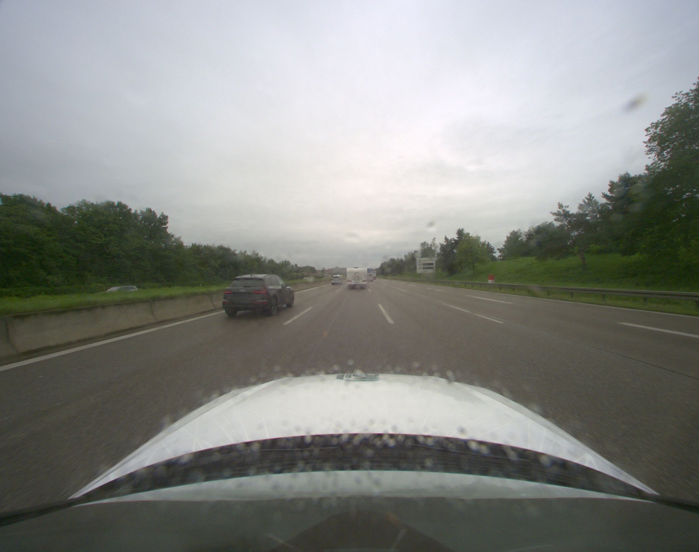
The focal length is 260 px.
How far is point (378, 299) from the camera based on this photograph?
56.3 feet

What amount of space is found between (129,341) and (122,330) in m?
1.57

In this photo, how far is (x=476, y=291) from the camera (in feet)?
79.0

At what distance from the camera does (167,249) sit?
176 ft

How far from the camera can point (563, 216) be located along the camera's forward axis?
2996 centimetres

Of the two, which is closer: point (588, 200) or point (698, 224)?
point (698, 224)

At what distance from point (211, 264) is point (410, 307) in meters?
68.9

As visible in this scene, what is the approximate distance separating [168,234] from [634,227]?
2570 inches

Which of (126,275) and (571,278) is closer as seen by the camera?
(571,278)

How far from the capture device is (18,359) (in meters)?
5.04

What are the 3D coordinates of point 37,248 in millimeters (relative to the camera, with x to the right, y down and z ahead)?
(-37513, -3053, 30912)

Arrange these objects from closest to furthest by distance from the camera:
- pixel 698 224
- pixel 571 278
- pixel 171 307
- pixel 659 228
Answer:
1. pixel 171 307
2. pixel 698 224
3. pixel 659 228
4. pixel 571 278

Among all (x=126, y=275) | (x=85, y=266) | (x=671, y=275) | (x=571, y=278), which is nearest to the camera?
(x=671, y=275)

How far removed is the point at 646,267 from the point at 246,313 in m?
32.0

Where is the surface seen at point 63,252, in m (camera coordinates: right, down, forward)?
(-39.69, -2.98, 35.69)

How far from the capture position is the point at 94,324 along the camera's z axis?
6809 mm

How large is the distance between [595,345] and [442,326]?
3284 mm

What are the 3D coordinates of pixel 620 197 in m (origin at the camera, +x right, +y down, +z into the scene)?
(23.35, -6.66, 22.98)

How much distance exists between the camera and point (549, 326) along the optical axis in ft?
25.2

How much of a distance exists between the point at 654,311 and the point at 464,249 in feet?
149

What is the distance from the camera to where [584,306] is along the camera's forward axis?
39.5ft

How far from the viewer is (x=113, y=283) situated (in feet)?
131

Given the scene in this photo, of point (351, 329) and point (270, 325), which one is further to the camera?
point (270, 325)
